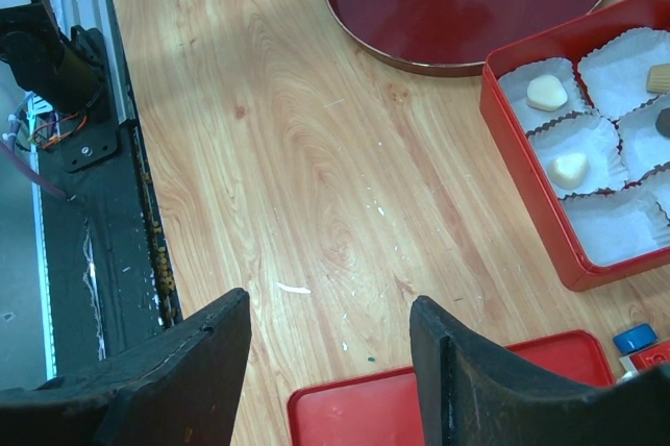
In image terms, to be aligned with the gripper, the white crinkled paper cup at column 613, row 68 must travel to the left.
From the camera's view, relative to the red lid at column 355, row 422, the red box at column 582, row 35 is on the right.
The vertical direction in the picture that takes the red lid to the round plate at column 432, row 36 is up.
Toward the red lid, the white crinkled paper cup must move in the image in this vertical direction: down.
